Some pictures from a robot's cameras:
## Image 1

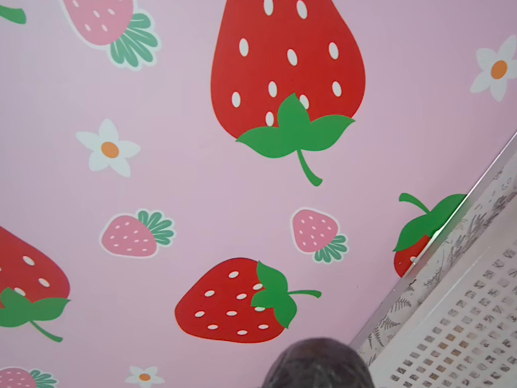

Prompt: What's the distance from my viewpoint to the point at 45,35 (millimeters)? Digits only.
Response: 384

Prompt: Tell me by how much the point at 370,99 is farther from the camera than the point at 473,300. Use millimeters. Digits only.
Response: 129

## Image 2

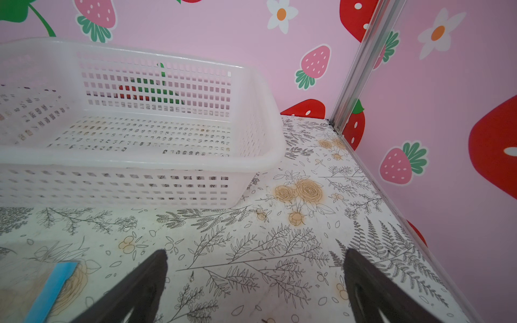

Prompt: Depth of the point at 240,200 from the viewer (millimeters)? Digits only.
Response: 242

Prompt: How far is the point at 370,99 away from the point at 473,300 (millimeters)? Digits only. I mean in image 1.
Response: 229

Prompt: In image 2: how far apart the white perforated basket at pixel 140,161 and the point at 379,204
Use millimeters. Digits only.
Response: 315

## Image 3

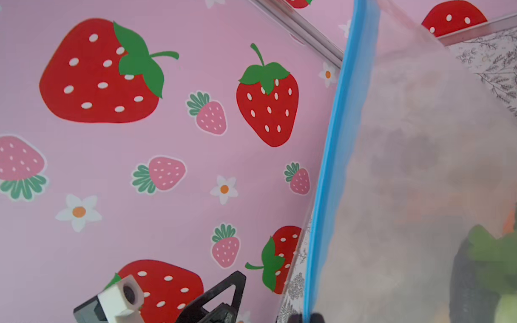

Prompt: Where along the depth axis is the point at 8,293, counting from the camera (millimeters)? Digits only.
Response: 539

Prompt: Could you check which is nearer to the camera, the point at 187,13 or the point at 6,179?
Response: point at 6,179

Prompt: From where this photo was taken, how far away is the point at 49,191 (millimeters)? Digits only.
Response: 555

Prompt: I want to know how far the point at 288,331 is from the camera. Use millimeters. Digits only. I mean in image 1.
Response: 555

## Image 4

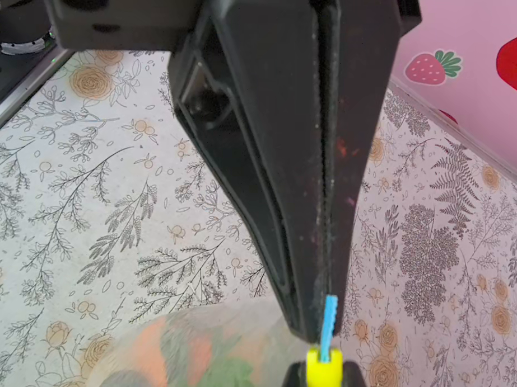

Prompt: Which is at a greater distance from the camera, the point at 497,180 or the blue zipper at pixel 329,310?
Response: point at 497,180

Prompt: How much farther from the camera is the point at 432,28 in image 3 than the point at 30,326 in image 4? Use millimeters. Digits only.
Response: 171

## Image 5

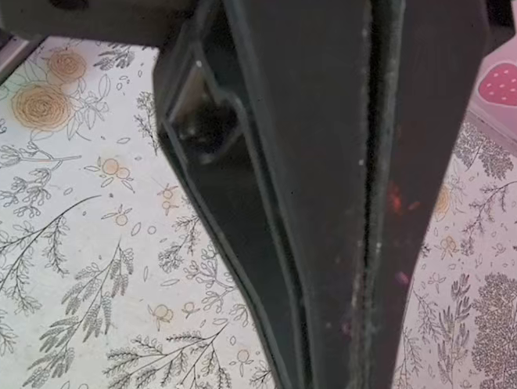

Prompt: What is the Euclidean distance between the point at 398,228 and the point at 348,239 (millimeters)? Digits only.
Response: 10

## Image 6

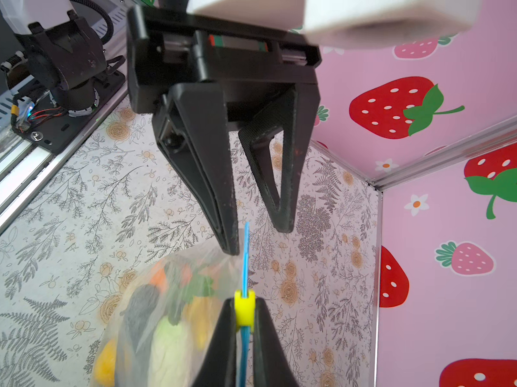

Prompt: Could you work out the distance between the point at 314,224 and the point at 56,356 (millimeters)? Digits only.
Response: 506

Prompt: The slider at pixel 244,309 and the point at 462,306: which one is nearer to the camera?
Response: slider at pixel 244,309

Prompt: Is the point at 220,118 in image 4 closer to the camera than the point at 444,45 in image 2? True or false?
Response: true

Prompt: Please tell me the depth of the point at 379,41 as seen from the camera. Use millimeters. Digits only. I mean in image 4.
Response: 84

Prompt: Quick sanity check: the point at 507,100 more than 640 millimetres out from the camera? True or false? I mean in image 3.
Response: false

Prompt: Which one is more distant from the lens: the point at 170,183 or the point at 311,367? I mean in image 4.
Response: point at 170,183

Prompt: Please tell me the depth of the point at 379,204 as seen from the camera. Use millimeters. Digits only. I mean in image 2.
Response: 277

